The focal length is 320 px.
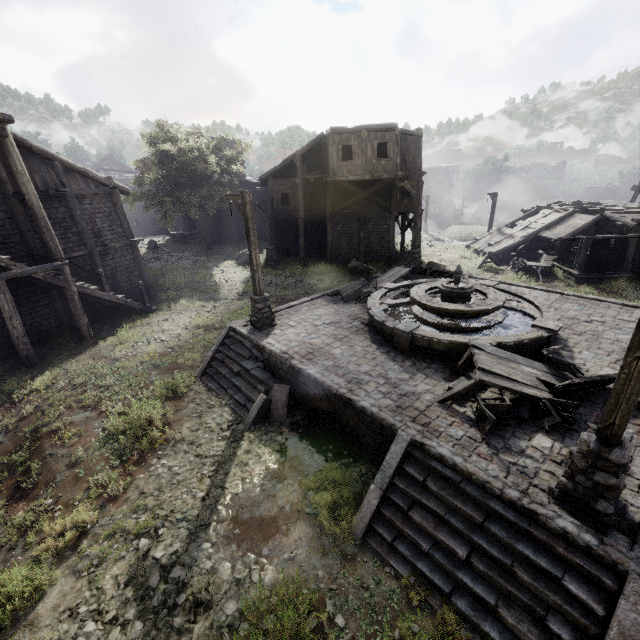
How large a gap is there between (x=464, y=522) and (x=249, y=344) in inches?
317

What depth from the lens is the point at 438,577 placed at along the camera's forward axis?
547cm

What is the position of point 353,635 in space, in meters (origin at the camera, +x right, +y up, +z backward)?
(0.53, -4.95, -5.02)

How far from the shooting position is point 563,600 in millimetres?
4543

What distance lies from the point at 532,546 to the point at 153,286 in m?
22.6

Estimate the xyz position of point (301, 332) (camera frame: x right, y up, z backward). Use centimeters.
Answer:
(-67, -45, -1161)

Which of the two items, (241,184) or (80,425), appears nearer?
(80,425)

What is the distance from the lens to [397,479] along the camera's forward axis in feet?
21.2

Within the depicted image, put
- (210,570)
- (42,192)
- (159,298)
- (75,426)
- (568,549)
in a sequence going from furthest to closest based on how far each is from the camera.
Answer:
1. (159,298)
2. (42,192)
3. (75,426)
4. (210,570)
5. (568,549)

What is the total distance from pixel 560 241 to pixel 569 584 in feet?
75.1

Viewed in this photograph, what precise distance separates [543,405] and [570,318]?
657 cm

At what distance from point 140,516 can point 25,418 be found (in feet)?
22.3

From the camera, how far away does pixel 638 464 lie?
586 centimetres

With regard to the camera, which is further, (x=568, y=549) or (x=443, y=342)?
(x=443, y=342)

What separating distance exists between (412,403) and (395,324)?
3.05 m

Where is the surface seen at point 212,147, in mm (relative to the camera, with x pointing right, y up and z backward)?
(-9795, 15717, -29156)

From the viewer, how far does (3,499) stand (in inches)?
326

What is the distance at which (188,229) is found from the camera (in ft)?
130

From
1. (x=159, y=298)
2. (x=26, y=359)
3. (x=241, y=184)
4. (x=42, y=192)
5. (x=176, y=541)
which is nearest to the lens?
(x=176, y=541)

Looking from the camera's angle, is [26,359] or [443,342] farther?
[26,359]

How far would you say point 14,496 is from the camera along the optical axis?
8.30 m

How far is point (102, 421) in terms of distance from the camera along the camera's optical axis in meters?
9.91

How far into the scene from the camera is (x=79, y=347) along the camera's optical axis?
575 inches
